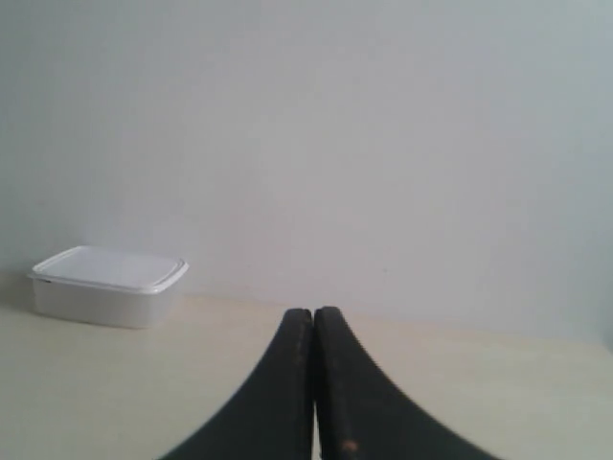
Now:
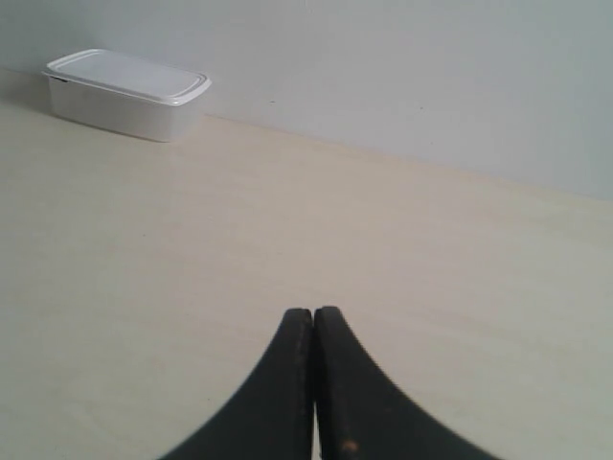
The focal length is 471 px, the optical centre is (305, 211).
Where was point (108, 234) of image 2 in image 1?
[85, 439]
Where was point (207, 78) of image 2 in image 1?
[185, 262]
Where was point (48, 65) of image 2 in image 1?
[33, 268]
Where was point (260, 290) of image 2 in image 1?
out of view
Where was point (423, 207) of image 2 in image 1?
[401, 367]
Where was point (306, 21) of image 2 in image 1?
[271, 205]
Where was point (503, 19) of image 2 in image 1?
[441, 189]
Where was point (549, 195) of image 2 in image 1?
[520, 339]
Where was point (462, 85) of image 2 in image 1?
[417, 246]
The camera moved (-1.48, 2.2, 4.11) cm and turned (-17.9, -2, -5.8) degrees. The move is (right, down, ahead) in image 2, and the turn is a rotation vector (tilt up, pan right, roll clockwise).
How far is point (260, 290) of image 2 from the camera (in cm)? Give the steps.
Same point in image 1: out of view, so can't triangulate
Estimated depth ≈ 40.6 cm
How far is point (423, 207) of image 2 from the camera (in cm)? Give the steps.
Same point in image 1: (401, 367)
Lens distortion: small
With the camera's turn undone = (401, 367) rotated by (17.9, 2, 5.8) degrees = (404, 224)
Parallax in x = 404 − 423 = -19 px
Pixels from centre = 404 − 305 = 99 px
Depth = (focal length × move right − pixels from centre × move ahead) / parallax = (471 × (-1.48) − 99 × 4.11) / (-19) = (-697.08 − 406.89) / (-19) = -1103.97 / (-19) = 58.1 cm
